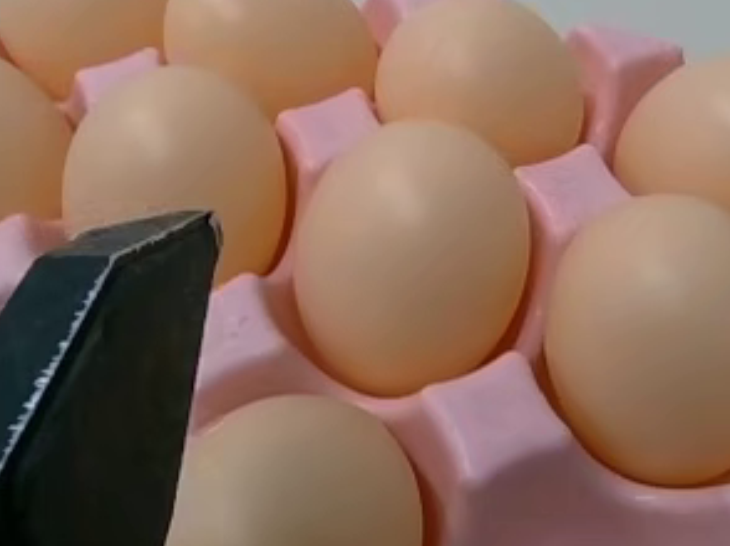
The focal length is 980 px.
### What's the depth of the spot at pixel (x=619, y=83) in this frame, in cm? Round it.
~19 cm

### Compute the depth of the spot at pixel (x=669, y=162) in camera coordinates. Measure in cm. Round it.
~17 cm

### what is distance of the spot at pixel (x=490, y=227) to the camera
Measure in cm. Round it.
~15 cm

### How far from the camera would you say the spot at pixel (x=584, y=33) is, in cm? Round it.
~20 cm

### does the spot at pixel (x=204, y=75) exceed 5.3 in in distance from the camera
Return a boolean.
true

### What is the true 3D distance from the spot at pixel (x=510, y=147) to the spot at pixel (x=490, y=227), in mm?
~27 mm

